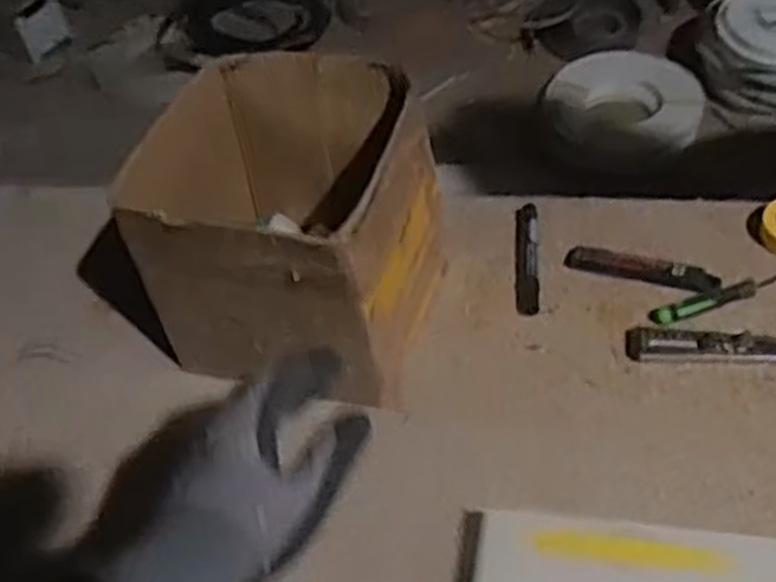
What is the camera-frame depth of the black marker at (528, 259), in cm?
79.9
